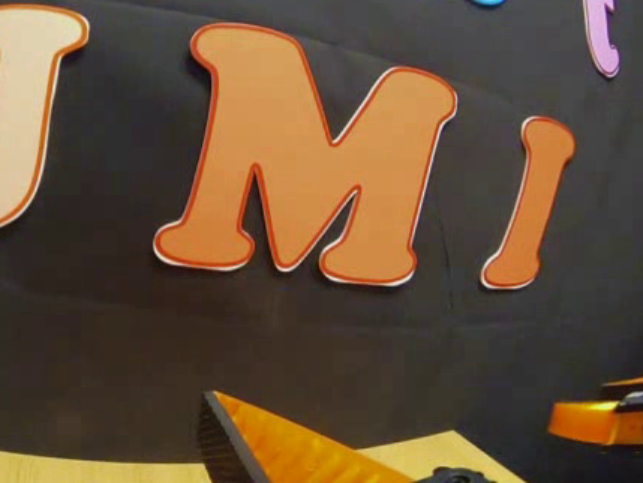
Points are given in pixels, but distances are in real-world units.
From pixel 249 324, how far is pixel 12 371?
0.322 m

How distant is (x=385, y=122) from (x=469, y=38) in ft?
0.712

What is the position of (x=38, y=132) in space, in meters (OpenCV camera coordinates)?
(-0.305, -0.138, 0.445)

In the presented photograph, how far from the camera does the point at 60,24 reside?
42.6 cm

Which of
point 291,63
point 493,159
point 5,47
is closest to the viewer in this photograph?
point 5,47

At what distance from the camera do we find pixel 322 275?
64.0 cm

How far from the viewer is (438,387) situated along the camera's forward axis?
2.559 feet

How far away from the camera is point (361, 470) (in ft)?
0.374

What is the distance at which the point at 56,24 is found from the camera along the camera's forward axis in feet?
1.389

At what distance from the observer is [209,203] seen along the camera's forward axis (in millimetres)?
548

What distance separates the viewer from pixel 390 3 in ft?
1.850

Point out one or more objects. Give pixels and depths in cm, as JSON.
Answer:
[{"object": "black cloth wall", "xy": [96, 305], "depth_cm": 53.1}]

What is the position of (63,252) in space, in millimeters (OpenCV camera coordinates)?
(-295, 19, 496)

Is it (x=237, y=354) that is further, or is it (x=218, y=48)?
(x=237, y=354)

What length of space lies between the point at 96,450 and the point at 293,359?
0.323 meters

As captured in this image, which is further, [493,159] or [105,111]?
[493,159]

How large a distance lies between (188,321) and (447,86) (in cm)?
48.9

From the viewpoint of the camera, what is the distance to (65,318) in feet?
1.705
